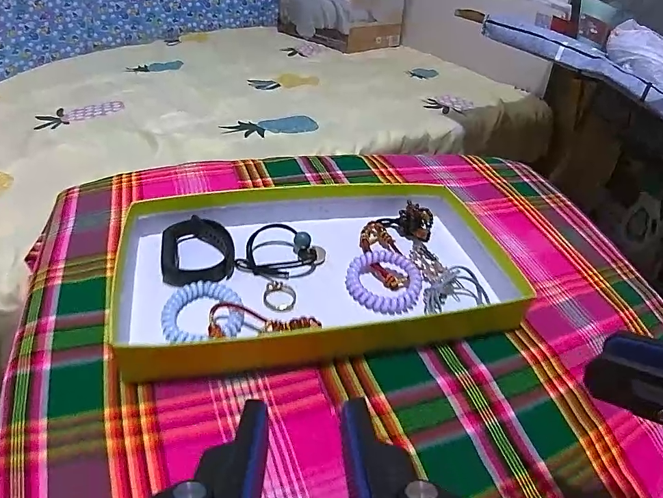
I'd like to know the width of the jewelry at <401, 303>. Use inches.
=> 2.2 inches
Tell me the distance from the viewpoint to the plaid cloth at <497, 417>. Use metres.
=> 0.234 metres
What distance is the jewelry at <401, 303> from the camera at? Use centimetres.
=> 29.0 centimetres
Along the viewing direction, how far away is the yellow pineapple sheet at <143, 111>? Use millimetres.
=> 744 millimetres
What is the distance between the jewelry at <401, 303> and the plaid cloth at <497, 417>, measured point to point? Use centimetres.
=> 10.3 centimetres
